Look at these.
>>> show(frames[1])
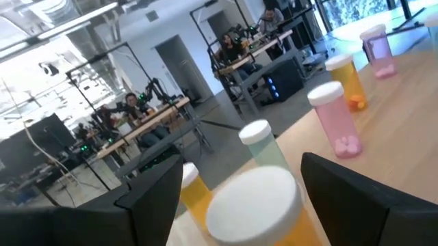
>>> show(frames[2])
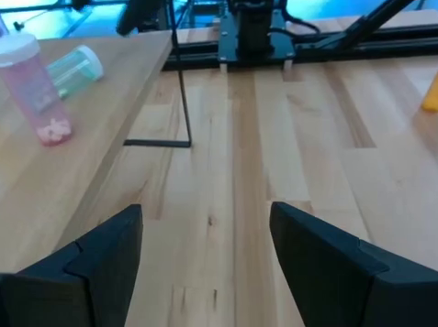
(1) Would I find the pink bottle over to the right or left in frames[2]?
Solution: Left.
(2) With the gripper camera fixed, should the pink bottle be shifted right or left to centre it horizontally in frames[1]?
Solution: Left.
